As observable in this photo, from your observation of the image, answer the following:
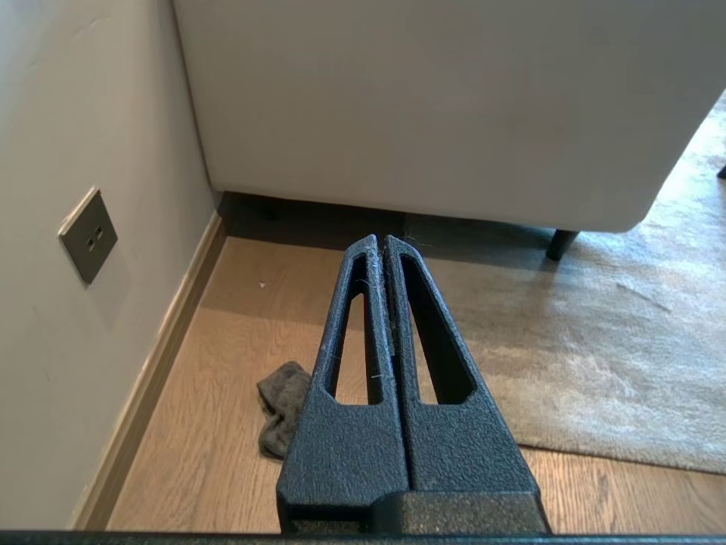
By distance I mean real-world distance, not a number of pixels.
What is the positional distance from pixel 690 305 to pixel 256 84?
971 millimetres

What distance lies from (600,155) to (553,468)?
1.721 ft

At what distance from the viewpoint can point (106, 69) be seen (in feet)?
1.908

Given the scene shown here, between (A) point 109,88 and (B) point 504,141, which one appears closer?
(A) point 109,88

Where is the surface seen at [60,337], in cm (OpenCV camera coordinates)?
(-35.2, 7.5, 55.1)

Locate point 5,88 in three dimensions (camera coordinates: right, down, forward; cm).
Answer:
(-31.9, -16.4, 42.5)

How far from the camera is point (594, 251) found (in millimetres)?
1152

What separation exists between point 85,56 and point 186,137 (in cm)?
32.2

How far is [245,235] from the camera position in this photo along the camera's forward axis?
1.117 meters

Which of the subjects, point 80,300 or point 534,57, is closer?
point 80,300

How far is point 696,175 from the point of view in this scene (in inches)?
54.96

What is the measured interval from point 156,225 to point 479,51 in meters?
0.565

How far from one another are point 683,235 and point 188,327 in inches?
45.26

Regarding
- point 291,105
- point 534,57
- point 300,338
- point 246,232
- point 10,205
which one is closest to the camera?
point 10,205

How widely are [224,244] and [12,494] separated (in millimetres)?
667

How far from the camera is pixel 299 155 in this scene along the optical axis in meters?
0.912

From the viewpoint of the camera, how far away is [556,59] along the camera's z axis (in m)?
0.747

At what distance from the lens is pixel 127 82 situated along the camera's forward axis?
2.080 ft

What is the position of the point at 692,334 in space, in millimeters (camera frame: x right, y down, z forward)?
(648, 124, 1006)

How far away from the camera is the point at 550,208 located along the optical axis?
95.0 centimetres

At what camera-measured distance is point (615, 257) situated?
114.6 centimetres

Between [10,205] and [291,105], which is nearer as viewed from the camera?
[10,205]

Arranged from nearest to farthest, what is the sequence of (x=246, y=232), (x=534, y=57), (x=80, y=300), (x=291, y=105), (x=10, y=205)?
(x=10, y=205), (x=80, y=300), (x=534, y=57), (x=291, y=105), (x=246, y=232)
